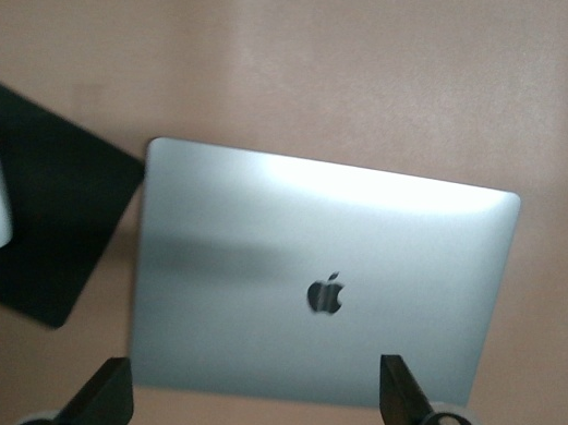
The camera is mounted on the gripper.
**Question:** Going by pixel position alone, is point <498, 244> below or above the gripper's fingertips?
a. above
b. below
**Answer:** a

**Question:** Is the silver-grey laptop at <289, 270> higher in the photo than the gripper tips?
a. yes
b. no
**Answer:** a

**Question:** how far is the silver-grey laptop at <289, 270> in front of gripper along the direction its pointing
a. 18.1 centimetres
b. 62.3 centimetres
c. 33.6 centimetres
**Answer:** a

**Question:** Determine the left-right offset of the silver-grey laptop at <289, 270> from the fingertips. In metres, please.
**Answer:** 0.014 metres to the right.

